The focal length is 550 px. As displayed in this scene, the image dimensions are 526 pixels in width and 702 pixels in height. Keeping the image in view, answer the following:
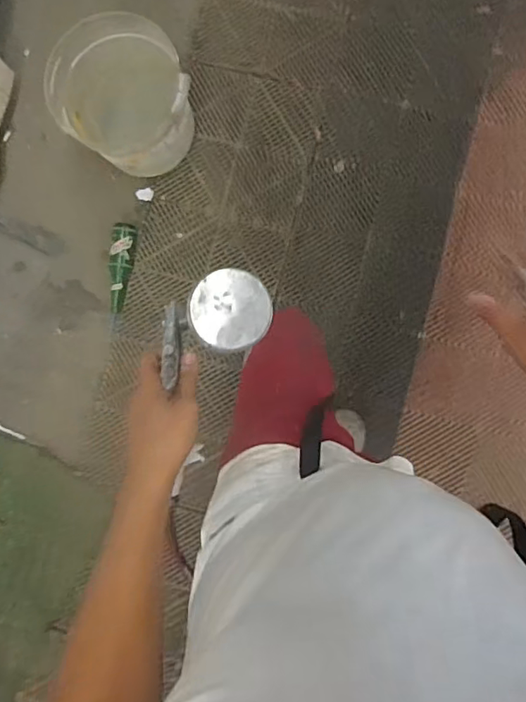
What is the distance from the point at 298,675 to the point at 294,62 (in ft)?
5.18

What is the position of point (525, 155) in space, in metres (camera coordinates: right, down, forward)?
(0.720, -0.542, 1.502)

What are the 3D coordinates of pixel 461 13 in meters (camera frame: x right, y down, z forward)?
(0.549, -0.940, 1.485)

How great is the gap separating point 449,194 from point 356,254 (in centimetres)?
30.0

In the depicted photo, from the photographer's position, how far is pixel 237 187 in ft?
4.99

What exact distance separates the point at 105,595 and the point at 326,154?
1329 millimetres

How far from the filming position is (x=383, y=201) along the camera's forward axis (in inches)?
58.87

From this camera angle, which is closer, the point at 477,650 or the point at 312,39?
the point at 477,650

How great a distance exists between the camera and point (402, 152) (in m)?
1.49

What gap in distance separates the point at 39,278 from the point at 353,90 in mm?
1029

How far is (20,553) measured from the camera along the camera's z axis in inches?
57.99

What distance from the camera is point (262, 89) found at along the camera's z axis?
1519 mm

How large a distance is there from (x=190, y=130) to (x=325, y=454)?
1176 millimetres

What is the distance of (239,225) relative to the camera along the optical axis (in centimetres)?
151.6

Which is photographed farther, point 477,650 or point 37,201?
point 37,201

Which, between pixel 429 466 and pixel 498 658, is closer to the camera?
pixel 498 658

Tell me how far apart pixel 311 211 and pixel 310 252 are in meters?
0.12

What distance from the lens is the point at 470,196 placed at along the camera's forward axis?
59.25 inches

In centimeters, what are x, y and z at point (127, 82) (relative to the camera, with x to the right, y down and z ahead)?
(-33.2, -66.0, 129.2)

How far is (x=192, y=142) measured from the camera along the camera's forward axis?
4.979 feet

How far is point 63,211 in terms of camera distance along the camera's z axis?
1.57 metres
